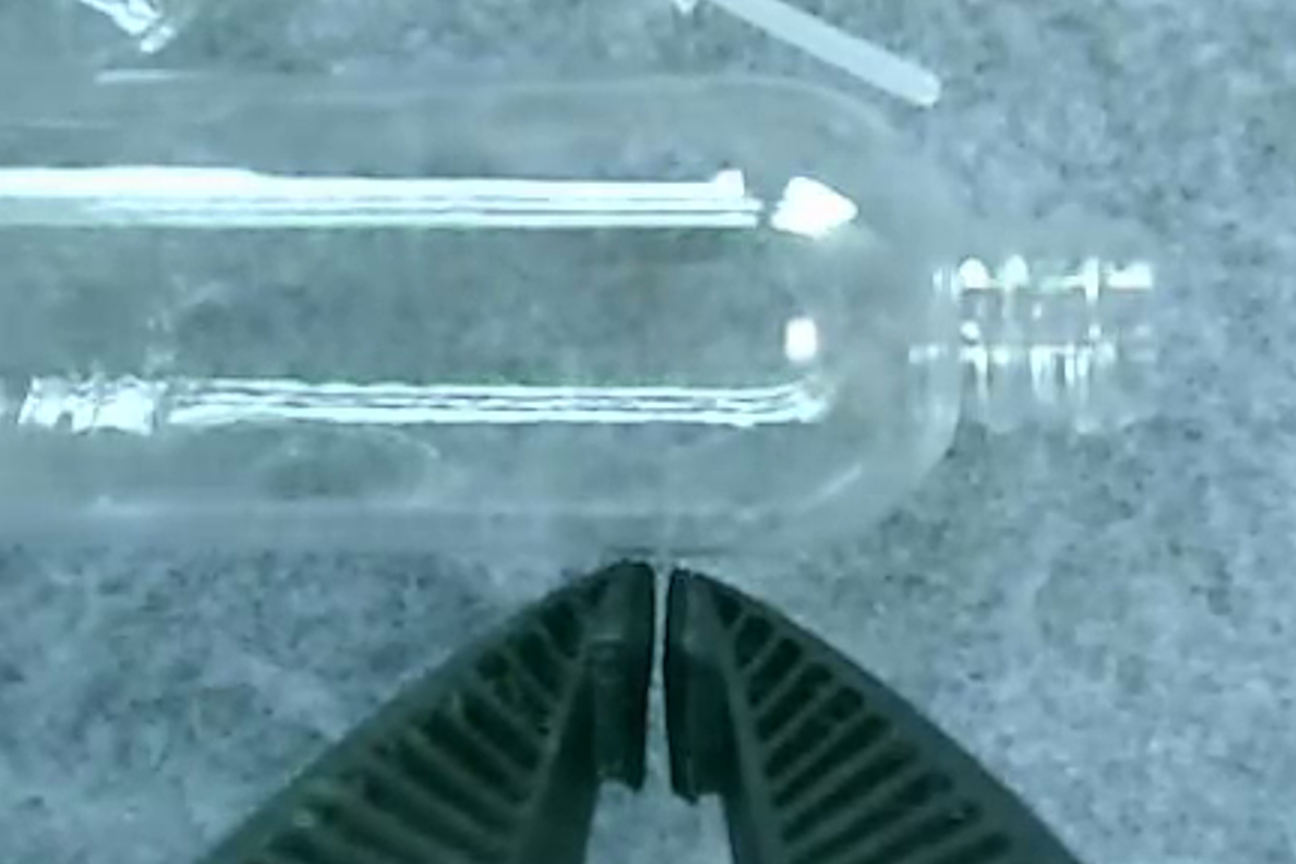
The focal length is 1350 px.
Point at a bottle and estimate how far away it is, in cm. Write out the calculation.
Position in the image: (133, 307)
Edge pixels: (454, 546), (456, 90)
Size in pixels = √((456 − 454)² + (546 − 90)²) = 456 px
True size ≈ 4.7 cm
Distance = focal length × true size / size in pixels = 1350 × 4.7 / 456 = 13.9 cm
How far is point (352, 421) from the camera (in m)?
0.136
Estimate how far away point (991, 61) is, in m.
0.141
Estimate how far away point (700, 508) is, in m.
0.136
